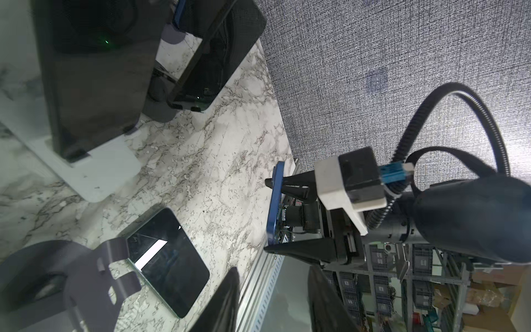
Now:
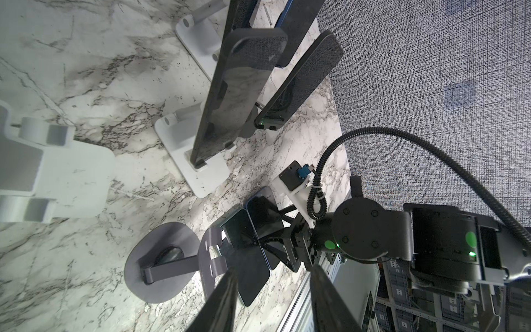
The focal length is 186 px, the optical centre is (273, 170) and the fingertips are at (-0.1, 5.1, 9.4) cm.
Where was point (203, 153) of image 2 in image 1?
[80, 141]
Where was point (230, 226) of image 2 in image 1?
[148, 231]
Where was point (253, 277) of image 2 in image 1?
[187, 284]
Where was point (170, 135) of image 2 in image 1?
[21, 117]
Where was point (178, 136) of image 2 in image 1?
[38, 119]
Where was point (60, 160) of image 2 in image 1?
out of view
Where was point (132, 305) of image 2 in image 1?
out of view
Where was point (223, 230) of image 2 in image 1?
[138, 236]
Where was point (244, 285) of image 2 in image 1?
[176, 294]
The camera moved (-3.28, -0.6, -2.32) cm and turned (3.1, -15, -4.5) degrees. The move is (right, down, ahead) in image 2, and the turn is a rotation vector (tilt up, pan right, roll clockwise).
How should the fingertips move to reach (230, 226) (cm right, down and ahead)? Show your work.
Match in image 1: (148, 231)
Lens distortion: small
With the camera's turn undone = (148, 231) rotated by (-3.1, 15, 4.5) degrees = (204, 227)
Disparity in x = 204 - 230 = -26 px
Pixels from centre = 204 - 273 = -69 px
Depth = (focal length · move right - pixels from centre · move ahead) / disparity = (186 · (-3.28) - (-69) · (-2.32)) / (-26) = (-610.08 - 160.08) / (-26) = -770.16 / (-26) = 29.6 cm
Right of the camera ≈ -6.8 cm
Down from the camera ≈ 8.4 cm
Offset = (right, down, depth) - fingertips = (-6.8, 8.4, 29.6) - (-0.1, 5.1, 9.4) = (-6.7, 3.3, 20.2) cm
Would closing now pinch that exact spot? no
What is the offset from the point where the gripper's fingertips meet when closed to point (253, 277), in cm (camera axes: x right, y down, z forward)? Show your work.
Match in image 1: (187, 284)
Lens distortion: small
With the camera's turn undone = (187, 284) rotated by (-3.1, 15, 4.5) degrees = (231, 283)
Disparity in x = 231 - 253 = -22 px
Pixels from centre = 231 - 273 = -42 px
Depth = (focal length · move right - pixels from centre · move ahead) / disparity = (186 · (-3.28) - (-42) · (-2.32)) / (-22) = (-610.08 - 97.44) / (-22) = -707.52 / (-22) = 32.2 cm
Right of the camera ≈ -3.4 cm
Down from the camera ≈ 17.4 cm
Offset = (right, down, depth) - fingertips = (-3.4, 17.4, 32.2) - (-0.1, 5.1, 9.4) = (-3.3, 12.3, 22.8) cm
Would closing now pinch that exact spot? no
